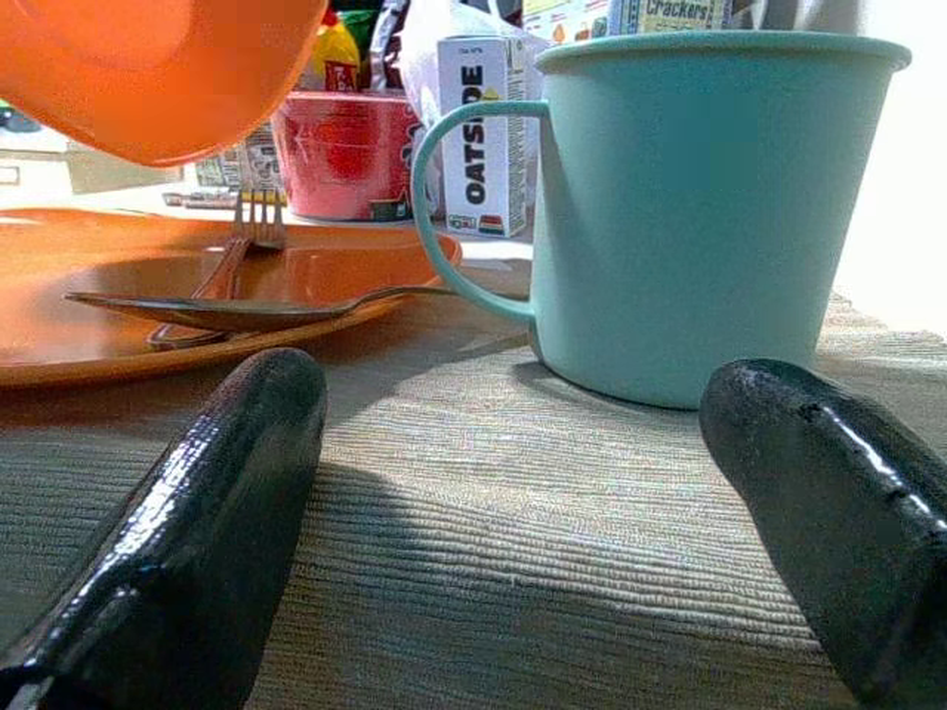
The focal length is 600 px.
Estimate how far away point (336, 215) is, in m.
0.454
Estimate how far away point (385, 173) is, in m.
0.438
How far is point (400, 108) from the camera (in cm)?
42.0
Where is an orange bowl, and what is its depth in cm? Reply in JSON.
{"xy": [159, 82], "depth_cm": 26.0}
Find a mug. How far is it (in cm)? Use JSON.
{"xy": [705, 154], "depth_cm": 12.6}
